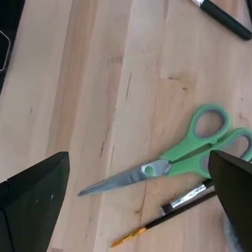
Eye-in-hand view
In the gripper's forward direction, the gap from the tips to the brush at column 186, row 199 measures 9.7 cm.
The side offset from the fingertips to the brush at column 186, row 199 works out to 5.4 cm right.
